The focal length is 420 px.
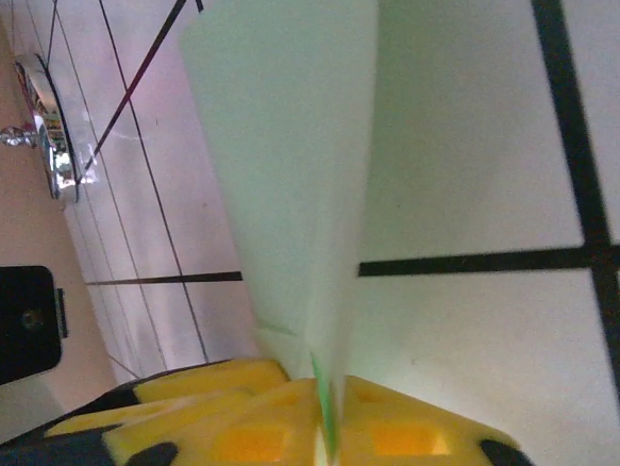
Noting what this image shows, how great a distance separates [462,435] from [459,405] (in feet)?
0.107

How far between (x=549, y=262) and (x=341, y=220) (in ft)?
0.166

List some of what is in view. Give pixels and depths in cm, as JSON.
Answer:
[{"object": "worktop", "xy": [486, 144], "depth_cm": 7.3}, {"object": "paper plane", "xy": [283, 144], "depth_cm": 12.1}]

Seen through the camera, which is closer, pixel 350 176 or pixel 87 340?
pixel 350 176

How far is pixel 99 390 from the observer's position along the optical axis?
590mm

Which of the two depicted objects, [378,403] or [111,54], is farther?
[111,54]

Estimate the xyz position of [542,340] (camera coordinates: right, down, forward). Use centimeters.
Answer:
(4.2, 1.9, 7.3)

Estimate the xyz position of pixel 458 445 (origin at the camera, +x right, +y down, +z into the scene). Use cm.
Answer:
(2.2, 3.1, 6.0)

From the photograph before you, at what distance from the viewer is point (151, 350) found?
1.108 feet

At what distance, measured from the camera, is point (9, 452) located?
0.109 meters

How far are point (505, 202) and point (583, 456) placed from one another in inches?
1.87

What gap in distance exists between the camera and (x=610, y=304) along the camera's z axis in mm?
63

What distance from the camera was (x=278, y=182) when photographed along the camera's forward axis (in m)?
0.128

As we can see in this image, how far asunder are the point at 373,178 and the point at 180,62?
0.105 m

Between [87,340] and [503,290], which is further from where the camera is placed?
[87,340]

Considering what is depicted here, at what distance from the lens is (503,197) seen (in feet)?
0.240

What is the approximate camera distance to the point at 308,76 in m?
0.105

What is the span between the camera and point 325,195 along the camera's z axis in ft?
0.363
